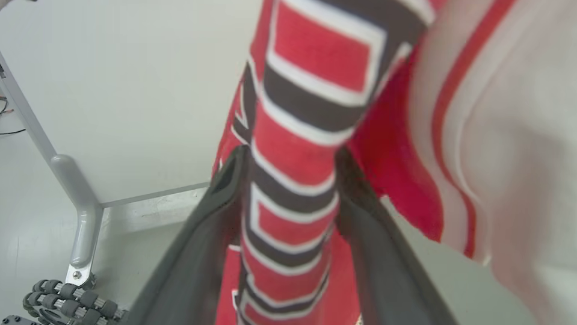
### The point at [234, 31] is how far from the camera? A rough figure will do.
around 22 inches

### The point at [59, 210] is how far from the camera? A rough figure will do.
around 30 inches

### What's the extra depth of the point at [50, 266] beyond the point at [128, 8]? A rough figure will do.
around 7 inches

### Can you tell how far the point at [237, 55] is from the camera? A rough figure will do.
around 24 inches

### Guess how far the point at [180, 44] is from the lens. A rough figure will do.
around 21 inches

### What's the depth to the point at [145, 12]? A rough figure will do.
around 19 inches

